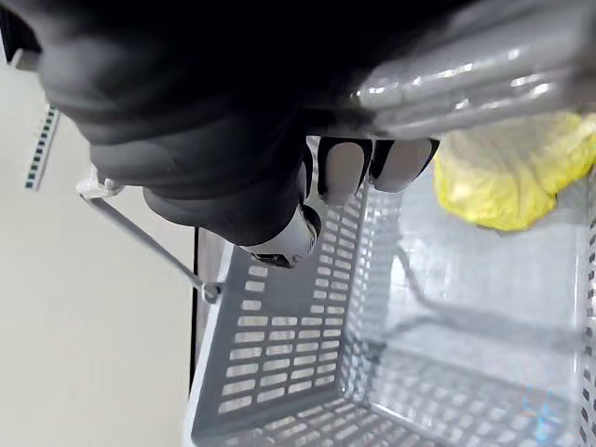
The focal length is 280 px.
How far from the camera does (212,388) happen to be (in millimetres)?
230

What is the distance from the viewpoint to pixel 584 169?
0.215 meters

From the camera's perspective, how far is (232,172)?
0.200 ft

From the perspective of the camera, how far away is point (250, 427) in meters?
0.243

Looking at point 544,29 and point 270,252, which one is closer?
point 544,29

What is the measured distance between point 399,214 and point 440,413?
0.656 ft

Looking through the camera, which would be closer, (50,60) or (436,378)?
(50,60)

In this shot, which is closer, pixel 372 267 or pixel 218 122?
pixel 218 122

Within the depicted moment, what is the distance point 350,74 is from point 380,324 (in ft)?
0.966

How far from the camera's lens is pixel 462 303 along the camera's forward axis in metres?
0.264

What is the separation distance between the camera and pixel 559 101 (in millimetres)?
46

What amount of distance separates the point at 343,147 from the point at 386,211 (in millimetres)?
270

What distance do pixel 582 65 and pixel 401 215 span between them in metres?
0.291

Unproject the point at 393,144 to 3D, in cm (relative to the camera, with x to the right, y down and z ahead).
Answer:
(3.2, -2.7, 8.5)

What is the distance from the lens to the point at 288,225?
8.7 cm

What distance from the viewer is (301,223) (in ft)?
0.304

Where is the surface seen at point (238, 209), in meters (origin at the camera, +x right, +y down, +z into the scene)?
(-0.013, -0.006, 0.072)
